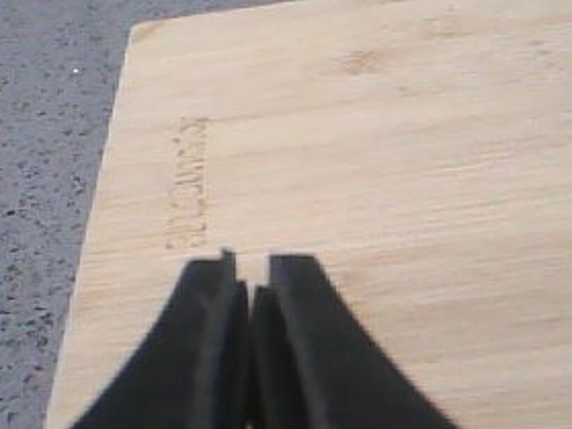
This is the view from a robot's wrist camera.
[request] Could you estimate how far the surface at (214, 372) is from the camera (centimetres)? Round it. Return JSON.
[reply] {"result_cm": 9}
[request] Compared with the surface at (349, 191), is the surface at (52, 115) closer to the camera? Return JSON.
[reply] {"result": false}
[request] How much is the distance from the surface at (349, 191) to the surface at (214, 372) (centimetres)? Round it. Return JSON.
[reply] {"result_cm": 17}
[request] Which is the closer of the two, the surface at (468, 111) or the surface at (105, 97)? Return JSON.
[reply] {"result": "surface at (468, 111)"}
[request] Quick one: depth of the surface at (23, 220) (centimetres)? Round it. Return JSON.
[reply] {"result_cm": 29}
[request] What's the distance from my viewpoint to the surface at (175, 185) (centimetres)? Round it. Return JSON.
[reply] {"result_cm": 26}
